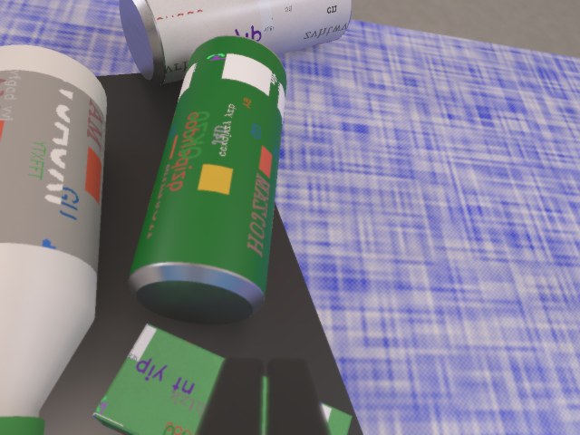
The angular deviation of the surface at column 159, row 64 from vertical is 2 deg.
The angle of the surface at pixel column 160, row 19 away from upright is 53 deg.
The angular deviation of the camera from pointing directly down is 34 deg.
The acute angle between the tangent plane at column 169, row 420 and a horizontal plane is 0 deg.
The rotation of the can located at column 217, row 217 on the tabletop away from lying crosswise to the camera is 86 deg.
